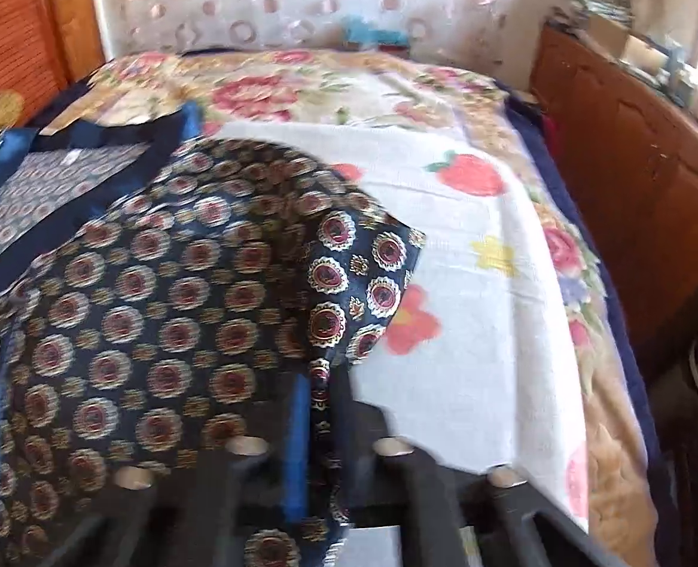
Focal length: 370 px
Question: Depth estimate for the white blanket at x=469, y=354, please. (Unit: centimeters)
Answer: 16.5 centimeters, roughly.

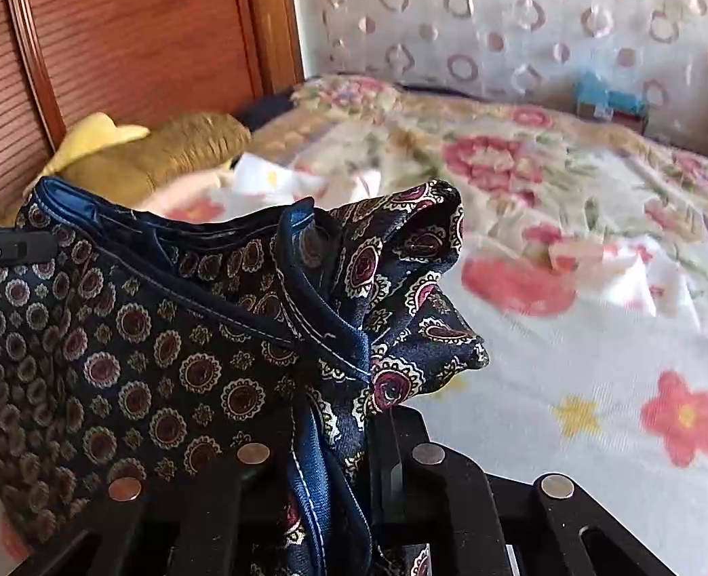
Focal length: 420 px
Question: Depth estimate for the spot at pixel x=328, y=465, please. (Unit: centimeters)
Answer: 8.8 centimeters, roughly.

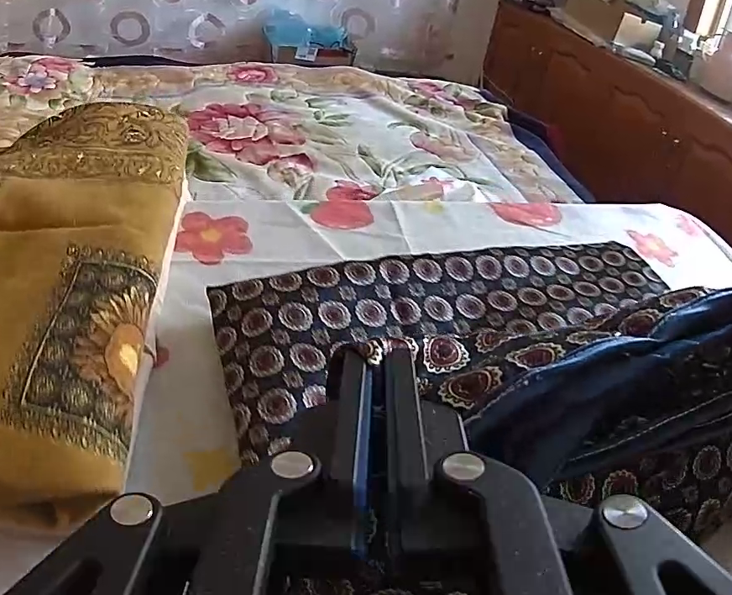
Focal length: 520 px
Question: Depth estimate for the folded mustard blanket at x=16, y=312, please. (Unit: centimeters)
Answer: 18.5 centimeters, roughly.

